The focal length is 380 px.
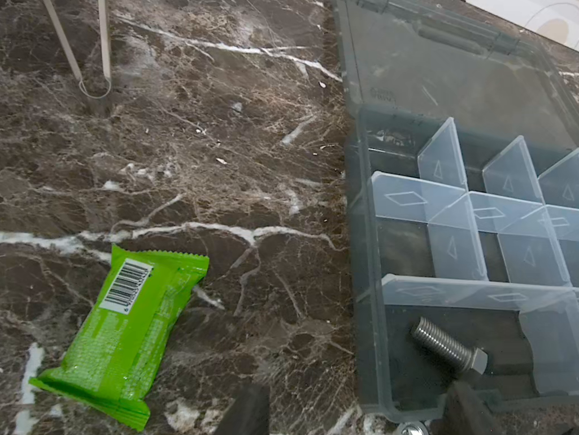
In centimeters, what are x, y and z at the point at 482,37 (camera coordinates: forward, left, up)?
(43.4, -24.3, 21.2)

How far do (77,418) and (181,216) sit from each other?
0.363 feet

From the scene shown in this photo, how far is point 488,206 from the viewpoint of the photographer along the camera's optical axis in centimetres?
27.3

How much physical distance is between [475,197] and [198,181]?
19.8 centimetres

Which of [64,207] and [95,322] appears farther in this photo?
[64,207]

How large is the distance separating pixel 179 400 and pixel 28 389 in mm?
69

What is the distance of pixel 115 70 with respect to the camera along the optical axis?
0.976 ft

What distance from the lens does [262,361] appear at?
0.239 m

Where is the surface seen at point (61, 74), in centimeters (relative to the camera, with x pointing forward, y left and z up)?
(28.6, 15.2, 9.3)

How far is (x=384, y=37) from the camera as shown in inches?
15.40

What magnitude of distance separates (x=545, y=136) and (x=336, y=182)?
28.0 cm

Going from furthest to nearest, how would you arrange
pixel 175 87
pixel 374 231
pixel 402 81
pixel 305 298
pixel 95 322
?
pixel 402 81 → pixel 175 87 → pixel 305 298 → pixel 374 231 → pixel 95 322

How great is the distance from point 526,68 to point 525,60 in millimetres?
15

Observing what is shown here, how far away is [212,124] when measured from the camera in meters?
0.298

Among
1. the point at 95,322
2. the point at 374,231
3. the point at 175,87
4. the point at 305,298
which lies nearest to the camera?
the point at 95,322

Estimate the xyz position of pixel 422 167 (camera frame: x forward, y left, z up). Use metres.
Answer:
(0.320, -0.118, 0.041)

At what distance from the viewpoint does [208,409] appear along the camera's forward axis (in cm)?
22.4

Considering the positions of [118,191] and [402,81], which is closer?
[118,191]

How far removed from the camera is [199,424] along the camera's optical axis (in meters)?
0.221

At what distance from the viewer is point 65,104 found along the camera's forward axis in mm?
278

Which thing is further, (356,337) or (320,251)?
(320,251)

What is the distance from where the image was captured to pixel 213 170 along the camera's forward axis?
282mm

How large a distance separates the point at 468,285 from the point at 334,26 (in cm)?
27.9
